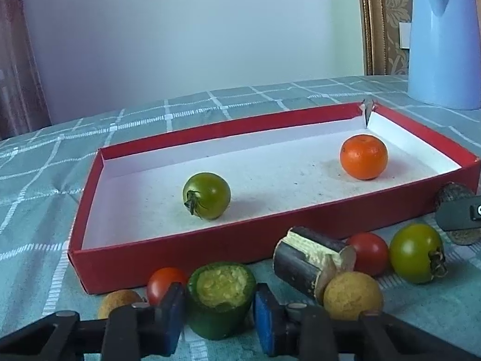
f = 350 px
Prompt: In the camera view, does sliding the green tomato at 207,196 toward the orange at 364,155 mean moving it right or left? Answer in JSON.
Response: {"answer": "right"}

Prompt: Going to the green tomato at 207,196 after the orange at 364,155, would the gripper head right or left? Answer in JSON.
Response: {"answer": "left"}

